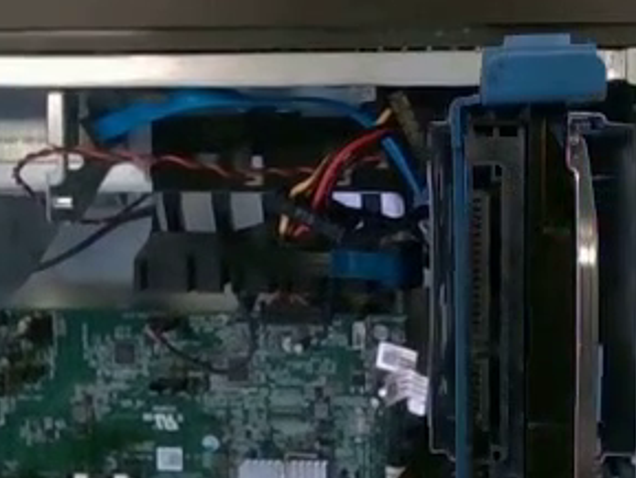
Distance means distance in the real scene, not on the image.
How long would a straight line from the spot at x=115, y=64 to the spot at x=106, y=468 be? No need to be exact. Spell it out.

Twenty-five centimetres

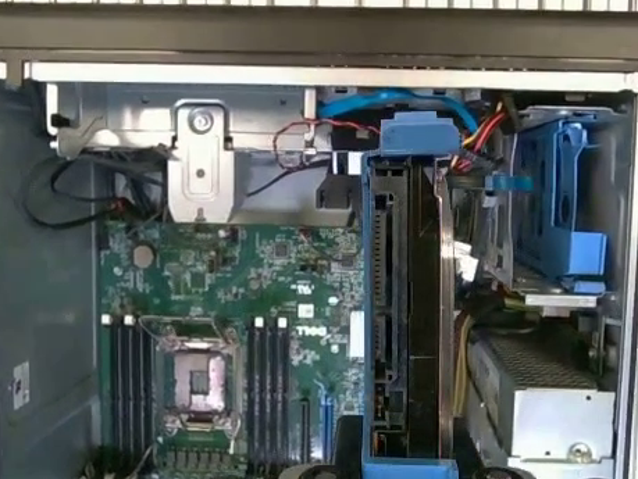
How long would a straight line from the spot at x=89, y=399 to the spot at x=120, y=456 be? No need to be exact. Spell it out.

Six centimetres

